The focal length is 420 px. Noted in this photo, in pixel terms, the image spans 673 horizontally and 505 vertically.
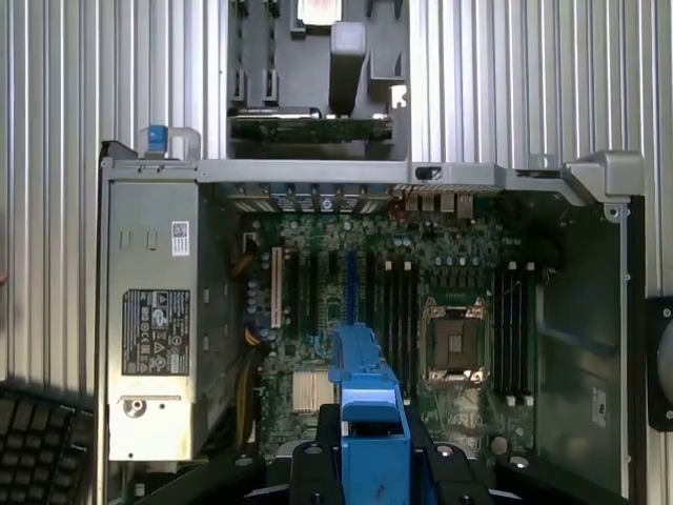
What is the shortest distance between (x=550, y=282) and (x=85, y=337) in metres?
0.52

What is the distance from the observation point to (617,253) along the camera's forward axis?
1.053ft

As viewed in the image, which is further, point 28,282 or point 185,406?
point 28,282

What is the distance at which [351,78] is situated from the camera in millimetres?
389

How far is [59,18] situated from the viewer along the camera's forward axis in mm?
469

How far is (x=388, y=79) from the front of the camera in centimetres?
43.9

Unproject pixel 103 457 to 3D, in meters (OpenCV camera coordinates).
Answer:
(-0.173, 0.149, 0.305)

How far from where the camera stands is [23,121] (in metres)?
0.47

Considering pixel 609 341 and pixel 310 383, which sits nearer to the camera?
pixel 609 341

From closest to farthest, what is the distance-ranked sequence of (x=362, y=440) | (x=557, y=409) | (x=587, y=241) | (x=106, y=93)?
(x=362, y=440)
(x=587, y=241)
(x=557, y=409)
(x=106, y=93)

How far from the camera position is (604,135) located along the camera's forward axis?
0.49 metres

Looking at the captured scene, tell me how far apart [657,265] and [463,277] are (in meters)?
0.24

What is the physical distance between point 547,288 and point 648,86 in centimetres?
28.1

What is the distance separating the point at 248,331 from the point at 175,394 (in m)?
0.13

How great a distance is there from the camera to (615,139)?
0.49 metres

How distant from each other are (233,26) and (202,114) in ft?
0.34

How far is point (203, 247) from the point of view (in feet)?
1.06

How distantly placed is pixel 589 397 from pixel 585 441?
0.04 meters

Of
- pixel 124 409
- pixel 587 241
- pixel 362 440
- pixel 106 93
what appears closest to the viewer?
pixel 362 440

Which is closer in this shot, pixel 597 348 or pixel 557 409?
pixel 597 348

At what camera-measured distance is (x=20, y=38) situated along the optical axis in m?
0.47

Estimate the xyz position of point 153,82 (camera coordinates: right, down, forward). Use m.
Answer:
(-0.210, -0.201, 0.471)

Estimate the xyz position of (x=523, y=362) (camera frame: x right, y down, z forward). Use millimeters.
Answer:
(210, 118, 462)
